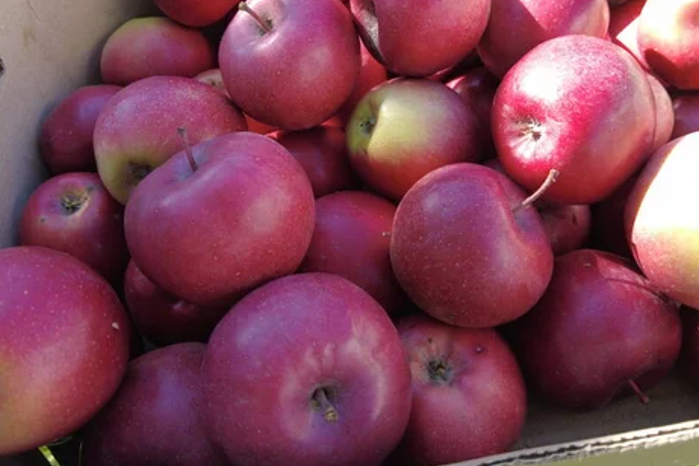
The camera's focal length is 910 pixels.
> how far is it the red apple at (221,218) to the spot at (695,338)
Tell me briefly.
The distance is about 214 mm.
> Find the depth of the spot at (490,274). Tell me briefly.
Roughly 373 mm.
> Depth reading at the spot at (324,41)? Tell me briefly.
About 441 mm from the camera.
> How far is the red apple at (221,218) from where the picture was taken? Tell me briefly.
The red apple at (221,218) sits about 361 mm away.
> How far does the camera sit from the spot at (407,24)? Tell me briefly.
Somewhere near 438 mm.
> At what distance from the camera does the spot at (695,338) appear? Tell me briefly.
Depth: 404 mm.
